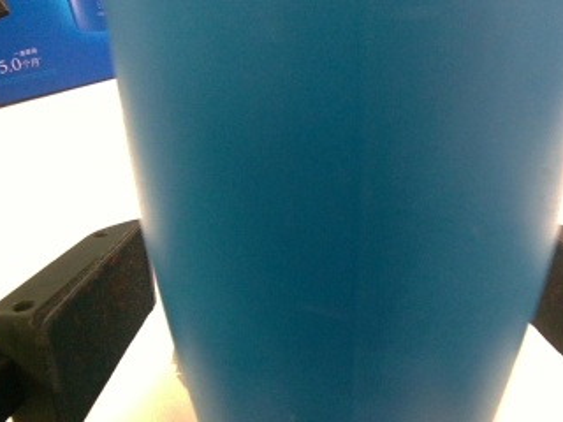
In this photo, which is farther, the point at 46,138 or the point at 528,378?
the point at 46,138

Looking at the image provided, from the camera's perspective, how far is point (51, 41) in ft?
1.143

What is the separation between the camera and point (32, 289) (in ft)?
0.211

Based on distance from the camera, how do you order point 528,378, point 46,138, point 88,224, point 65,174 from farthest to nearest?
point 46,138 → point 65,174 → point 88,224 → point 528,378

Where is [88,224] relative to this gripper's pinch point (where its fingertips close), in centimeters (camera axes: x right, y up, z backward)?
(-10.5, 0.0, -7.5)

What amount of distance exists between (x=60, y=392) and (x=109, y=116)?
11.33 inches

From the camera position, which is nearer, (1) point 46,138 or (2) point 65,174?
(2) point 65,174

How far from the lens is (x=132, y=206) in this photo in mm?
197

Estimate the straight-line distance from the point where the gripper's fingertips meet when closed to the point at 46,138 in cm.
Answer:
25.6

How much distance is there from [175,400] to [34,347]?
0.065 m

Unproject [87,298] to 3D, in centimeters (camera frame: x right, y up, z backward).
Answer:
(-3.4, -1.5, -6.7)

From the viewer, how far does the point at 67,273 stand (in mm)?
69

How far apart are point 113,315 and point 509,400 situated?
105mm

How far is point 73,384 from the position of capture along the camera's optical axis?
6.3cm

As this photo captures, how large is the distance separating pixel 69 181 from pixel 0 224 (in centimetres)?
4.2

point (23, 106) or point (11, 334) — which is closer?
point (11, 334)

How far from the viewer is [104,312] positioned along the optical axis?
0.239ft

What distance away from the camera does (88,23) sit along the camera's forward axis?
36.3cm

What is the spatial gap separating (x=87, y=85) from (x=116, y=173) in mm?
213

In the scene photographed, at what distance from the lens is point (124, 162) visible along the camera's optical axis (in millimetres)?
239

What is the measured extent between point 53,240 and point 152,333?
0.085 metres

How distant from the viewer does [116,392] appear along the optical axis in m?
0.115

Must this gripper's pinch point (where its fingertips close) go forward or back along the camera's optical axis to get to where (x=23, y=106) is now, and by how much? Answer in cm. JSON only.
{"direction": "forward", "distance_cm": 23.7}

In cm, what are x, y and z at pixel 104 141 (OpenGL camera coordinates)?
(-12.1, 4.8, -26.7)

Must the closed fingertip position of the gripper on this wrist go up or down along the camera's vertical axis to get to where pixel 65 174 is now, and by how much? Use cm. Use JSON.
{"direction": "up", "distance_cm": 2.8}

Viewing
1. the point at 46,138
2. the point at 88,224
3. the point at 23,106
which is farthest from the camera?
the point at 23,106

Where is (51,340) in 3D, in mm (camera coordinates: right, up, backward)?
(-34, -19, -58)
